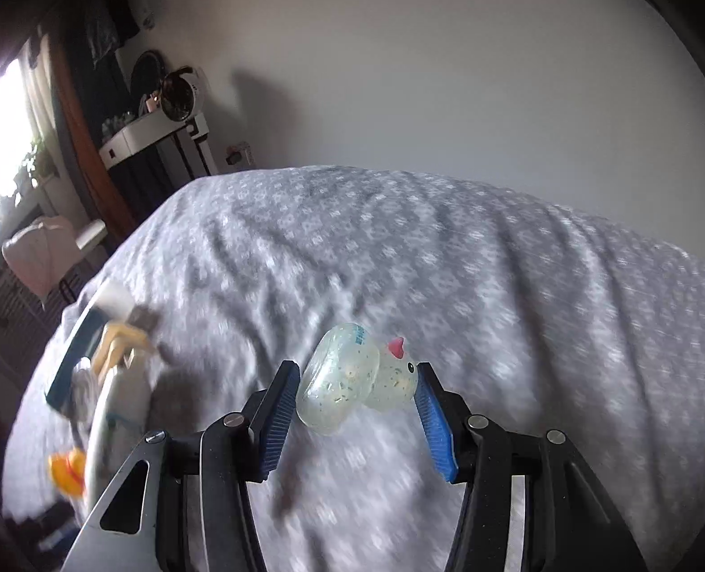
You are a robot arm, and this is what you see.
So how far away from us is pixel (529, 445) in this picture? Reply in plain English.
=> I'd estimate 6.2 centimetres.
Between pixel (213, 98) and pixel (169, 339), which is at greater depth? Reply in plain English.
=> My answer is pixel (213, 98).
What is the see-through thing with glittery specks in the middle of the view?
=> It looks like a small translucent toy animal with speckles inside.
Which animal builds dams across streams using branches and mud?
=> The beaver
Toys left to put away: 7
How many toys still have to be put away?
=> 7 toys
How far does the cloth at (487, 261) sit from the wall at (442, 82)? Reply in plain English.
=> It's about 72.3 centimetres.
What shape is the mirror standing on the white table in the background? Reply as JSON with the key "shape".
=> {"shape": "round"}
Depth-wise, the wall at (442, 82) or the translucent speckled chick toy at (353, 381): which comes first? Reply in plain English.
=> The translucent speckled chick toy is in front.
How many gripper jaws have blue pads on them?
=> Two jaws
